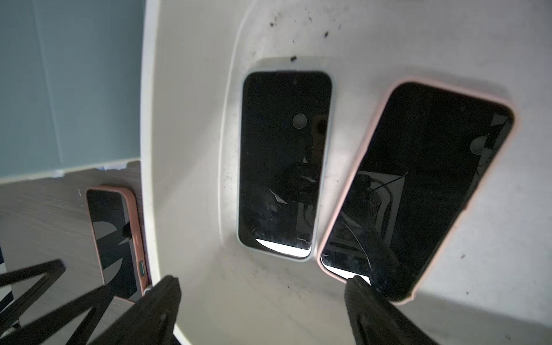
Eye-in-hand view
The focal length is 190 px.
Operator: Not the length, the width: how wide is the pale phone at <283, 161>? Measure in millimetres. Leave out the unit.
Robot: 73
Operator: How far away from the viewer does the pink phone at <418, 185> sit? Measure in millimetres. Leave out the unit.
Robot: 137
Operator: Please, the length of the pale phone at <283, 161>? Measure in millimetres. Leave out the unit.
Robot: 150
